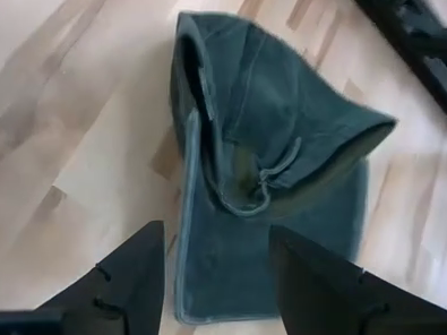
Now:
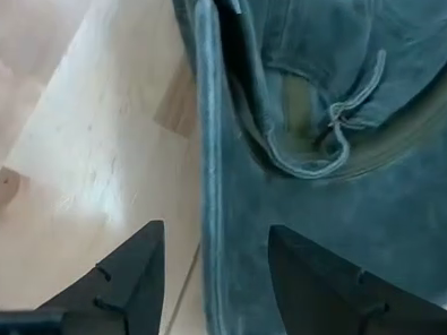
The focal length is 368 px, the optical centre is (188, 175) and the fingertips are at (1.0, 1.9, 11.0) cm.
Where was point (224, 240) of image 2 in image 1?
[188, 248]
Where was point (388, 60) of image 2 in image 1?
[302, 143]
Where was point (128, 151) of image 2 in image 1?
[130, 184]
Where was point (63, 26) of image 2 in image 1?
[98, 98]
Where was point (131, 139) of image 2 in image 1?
[132, 176]
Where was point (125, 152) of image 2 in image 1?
[128, 184]
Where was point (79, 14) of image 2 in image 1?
[109, 91]
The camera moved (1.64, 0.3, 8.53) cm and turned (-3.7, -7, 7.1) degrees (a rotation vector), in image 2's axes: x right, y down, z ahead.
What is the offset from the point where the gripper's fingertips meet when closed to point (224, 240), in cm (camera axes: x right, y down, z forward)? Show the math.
In image 1: (188, 248)
Lens distortion: small
Corrected for the turn = (188, 248) rotated by (3.7, 7, -7.1) degrees = (240, 221)
Disparity in y = 221 - 240 = -19 px
Pixels from centre = 221 - 175 = 46 px
Depth = (focal length * move down - pixels from centre * move ahead) / disparity = (368 * 0.3 - 46 * 8.53) / (-19) = (110.4 - 392.38) / (-19) = -281.98 / (-19) = 14.8 cm
Right of the camera = (x - centre x) * depth / focal length = (224 - 188) * 14.8 / 368 = 1.4 cm
Down from the camera = (y - centre y) * depth / focal length = (240 - 175) * 14.8 / 368 = 2.6 cm
Offset = (right, down, depth) - fingertips = (1.4, 2.6, 14.8) - (1.0, 1.9, 11.0) = (0.4, 0.7, 3.8) cm
If I closed now, would that point be between the fingertips? no
